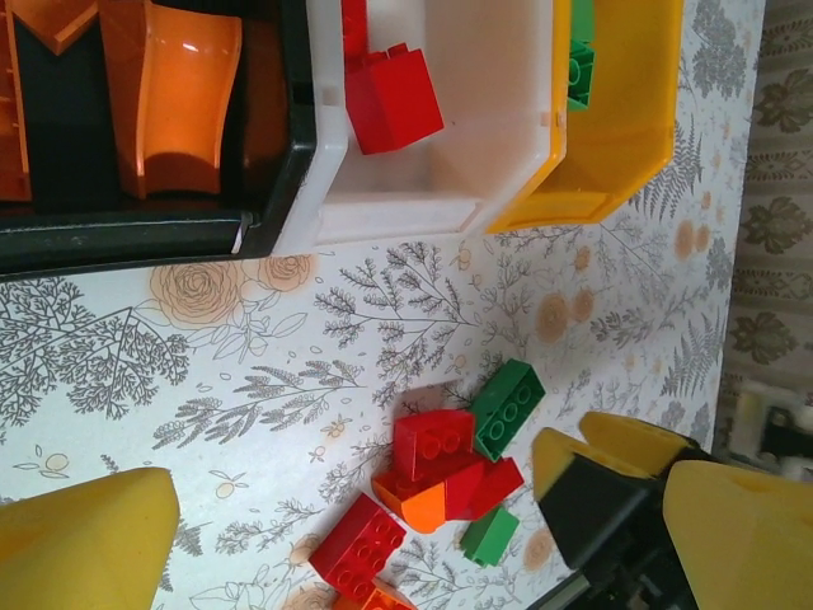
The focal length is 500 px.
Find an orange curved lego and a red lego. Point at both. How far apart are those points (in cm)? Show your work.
Orange curved lego: pixel (170, 57), depth ≈ 15.9 cm
Red lego: pixel (357, 547), depth ≈ 27.4 cm
Offset in the image plane ≈ 22.0 cm
Depth offset = 27.4 - 15.9 = 11.5 cm
Total distance = √(offset in the image plane² + depth offset²) = √(22.0² + 11.5²) = 24.8 cm
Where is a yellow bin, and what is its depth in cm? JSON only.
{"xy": [623, 139], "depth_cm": 31.5}
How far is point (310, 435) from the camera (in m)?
0.27
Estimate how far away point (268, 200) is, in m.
0.18
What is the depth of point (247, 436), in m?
0.25
